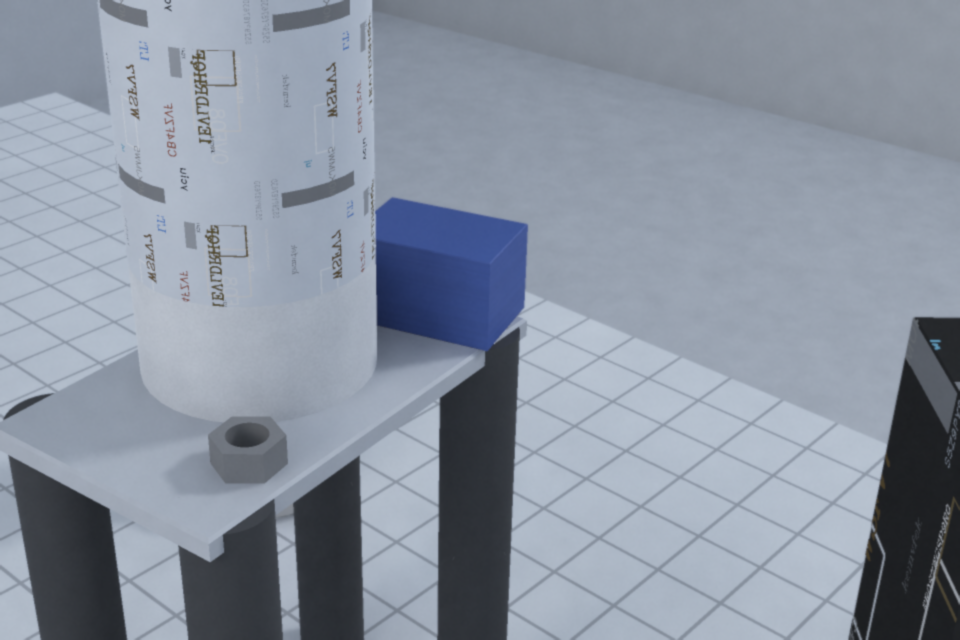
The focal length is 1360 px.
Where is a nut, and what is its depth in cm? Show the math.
Position in the image: (248, 449)
Endpoints: (209, 450), (286, 450)
Apparent span = 286 - 209 = 77 px
Actual span ≈ 2.1 cm
Distance from the camera = focal length * actual span / apparent span = 1360 * 2.1 / 77 = 37.1 cm
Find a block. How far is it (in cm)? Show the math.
Position in the image: (448, 272)
Endpoints: (433, 338), (459, 210)
Apparent span = sqrt((459 - 433)^2 + (338 - 210)^2) = 131 px
Actual span ≈ 4.6 cm
Distance from the camera = focal length * actual span / apparent span = 1360 * 4.6 / 131 = 47.8 cm
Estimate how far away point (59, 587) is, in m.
0.43
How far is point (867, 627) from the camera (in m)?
0.54
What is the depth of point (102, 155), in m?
1.06
